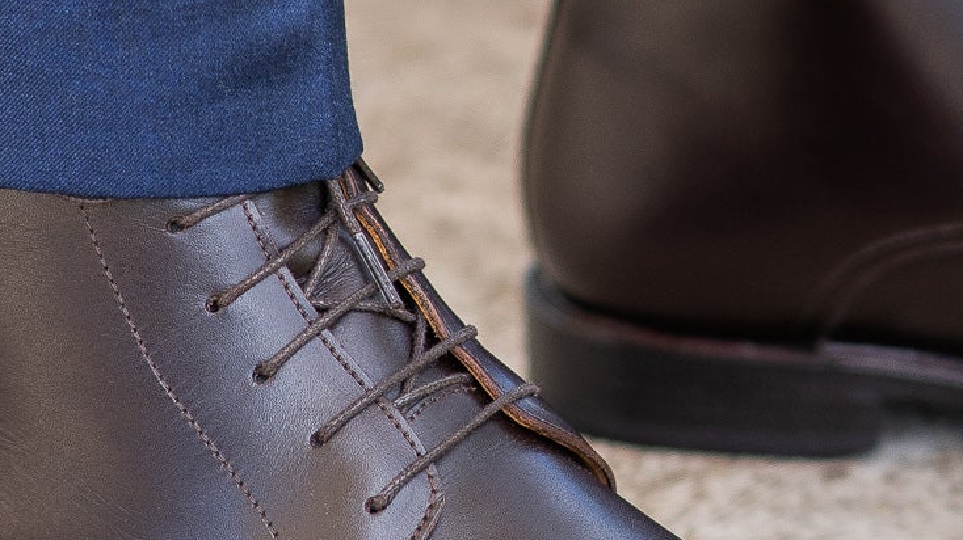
Question: Which is closer: point (x=413, y=122), the boot heel at (x=690, y=384)? Tell me briefly.
Answer: Closer: the boot heel at (x=690, y=384)

Question: I'd like the distance from the camera to the leather sole at (x=895, y=376). Tell me briefly.
Answer: Estimated at 0.965 meters.

Question: Check which of point (x=222, y=9) and point (x=924, y=303) is farther from the camera. Answer in a sentence.
Answer: Point (x=924, y=303) is farther.

Question: Is point (x=681, y=93) nearer than 0.7 meters to the camera or not?
Answer: No

Question: What's the spatial distance between point (x=924, y=303) and the leather sole at (x=895, y=376)? Tell me briefly.
Answer: Close to 0.018 meters.

